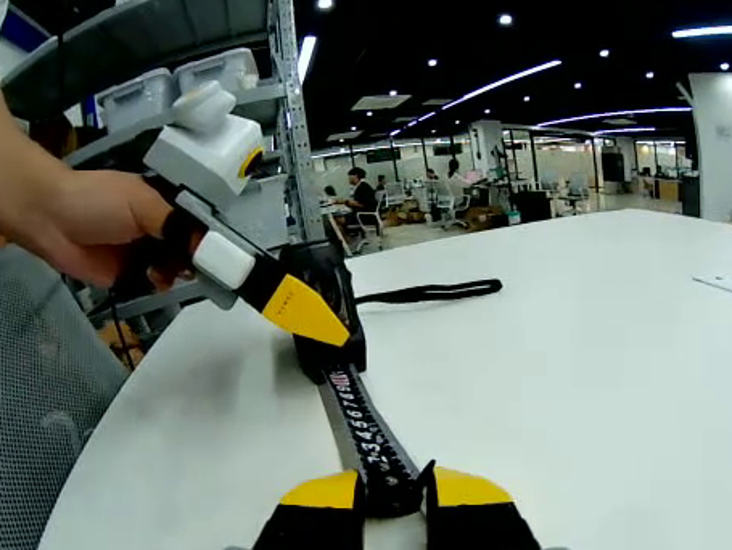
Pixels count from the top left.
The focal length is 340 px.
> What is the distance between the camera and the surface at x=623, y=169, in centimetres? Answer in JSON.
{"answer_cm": 462.5}
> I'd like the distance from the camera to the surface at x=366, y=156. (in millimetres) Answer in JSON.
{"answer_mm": 5630}
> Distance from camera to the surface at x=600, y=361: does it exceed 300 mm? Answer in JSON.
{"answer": false}
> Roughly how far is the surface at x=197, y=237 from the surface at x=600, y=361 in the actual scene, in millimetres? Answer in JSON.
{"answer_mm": 251}
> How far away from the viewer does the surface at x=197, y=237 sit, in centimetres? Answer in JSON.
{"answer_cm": 18.2}
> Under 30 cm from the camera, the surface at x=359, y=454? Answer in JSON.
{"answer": true}
